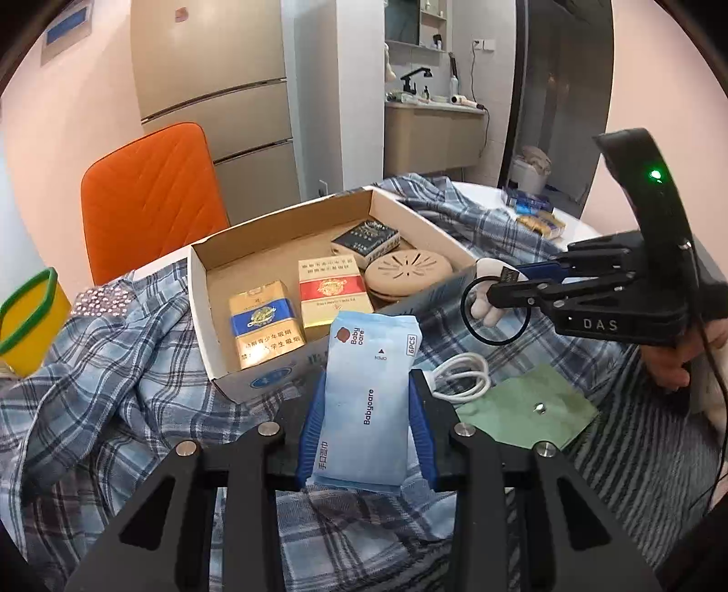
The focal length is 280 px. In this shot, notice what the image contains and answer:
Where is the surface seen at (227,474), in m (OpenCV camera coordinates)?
(-0.038, 0.048, 0.062)

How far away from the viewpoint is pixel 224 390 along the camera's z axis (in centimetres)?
16.2

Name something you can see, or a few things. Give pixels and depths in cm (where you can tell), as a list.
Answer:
- cardboard box (203,292)
- light-blue wipes pack (370,392): 11.5 cm
- green snap pouch (528,410): 15.7 cm
- plaid shirt (114,387)

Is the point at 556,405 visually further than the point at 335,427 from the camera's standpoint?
Yes

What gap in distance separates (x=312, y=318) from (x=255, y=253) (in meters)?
0.146

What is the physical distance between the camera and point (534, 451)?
2.52 inches

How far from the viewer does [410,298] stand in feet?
0.676

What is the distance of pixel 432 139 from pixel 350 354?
153.9cm

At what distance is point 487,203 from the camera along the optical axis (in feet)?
1.417

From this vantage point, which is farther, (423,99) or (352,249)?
(423,99)

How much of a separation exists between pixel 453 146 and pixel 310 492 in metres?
1.758

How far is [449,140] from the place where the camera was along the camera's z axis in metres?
1.371

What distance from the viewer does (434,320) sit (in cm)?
22.4

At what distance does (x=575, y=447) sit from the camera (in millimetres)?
125

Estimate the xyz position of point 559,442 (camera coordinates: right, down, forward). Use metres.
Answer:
(0.127, 0.089, 0.130)

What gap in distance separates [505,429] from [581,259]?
135 millimetres

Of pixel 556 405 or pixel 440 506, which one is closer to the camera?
pixel 440 506

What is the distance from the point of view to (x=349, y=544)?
11.6cm
